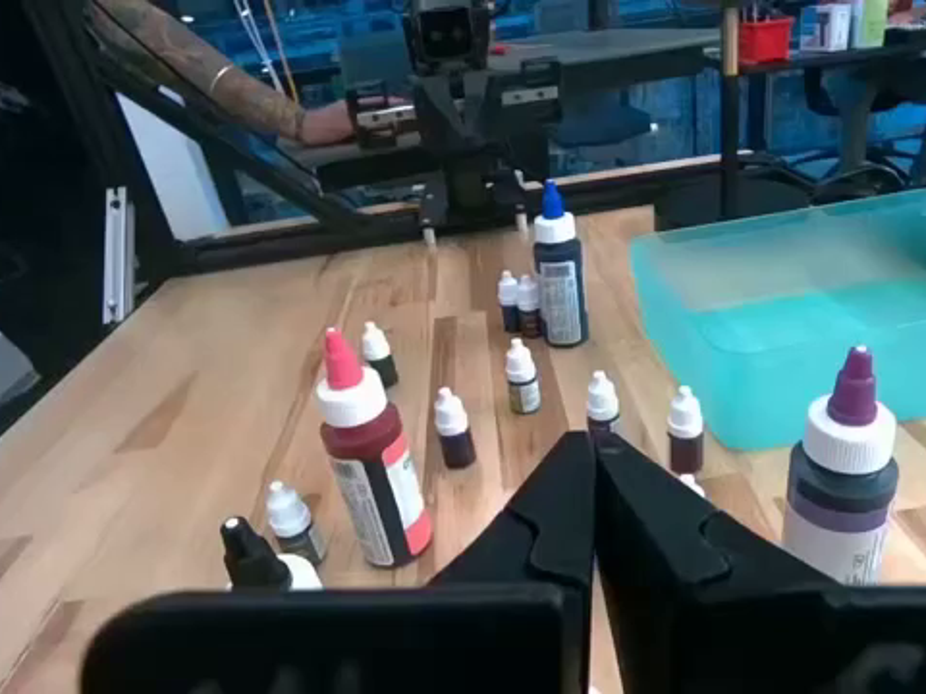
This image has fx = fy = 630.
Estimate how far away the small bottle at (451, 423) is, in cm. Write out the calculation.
Real size ≈ 4.8 cm
Opposite edges: (444, 387), (461, 466)
Size in the image = √((461 - 444)² + (466 - 387)²) = 81 px
Depth = focal length · real size / size in the image = 630 · 4.8 / 81 = 37.3 cm
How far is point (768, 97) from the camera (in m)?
3.278
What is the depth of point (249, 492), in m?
0.365
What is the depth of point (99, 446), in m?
0.426
